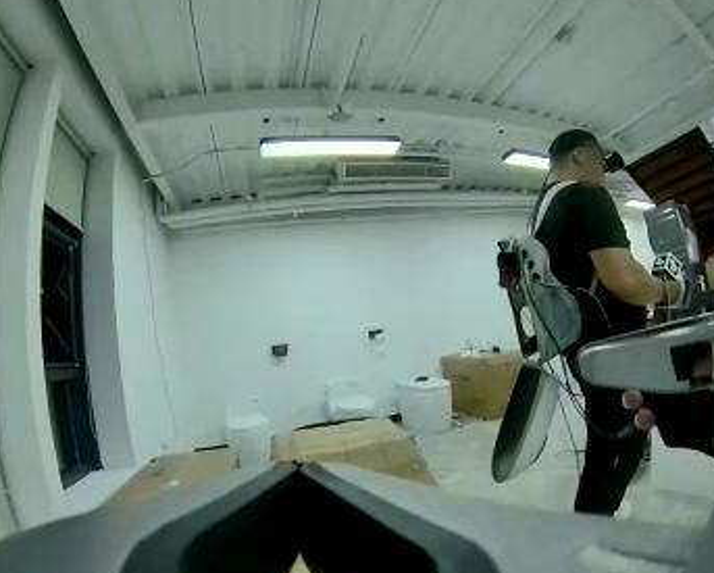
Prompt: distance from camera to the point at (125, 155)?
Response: Around 6.2 feet.

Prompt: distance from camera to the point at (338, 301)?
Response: Around 11.1 feet.

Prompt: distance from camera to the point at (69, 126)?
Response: Around 4.3 feet.

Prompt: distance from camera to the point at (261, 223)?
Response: Around 10.8 feet.

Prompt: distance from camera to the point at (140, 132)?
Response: Around 5.7 feet.

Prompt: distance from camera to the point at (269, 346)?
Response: Around 10.0 feet.

